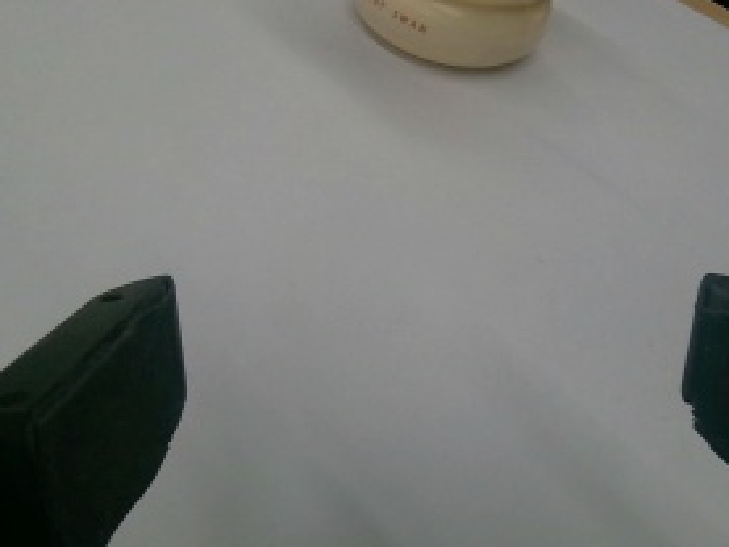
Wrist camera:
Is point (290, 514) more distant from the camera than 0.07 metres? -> Yes.
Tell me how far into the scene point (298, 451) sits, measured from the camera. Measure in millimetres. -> 148 millimetres.
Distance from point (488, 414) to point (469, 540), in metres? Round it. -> 0.04 metres.
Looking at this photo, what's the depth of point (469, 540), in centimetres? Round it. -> 14 centimetres.
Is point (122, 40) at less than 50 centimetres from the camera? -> Yes.
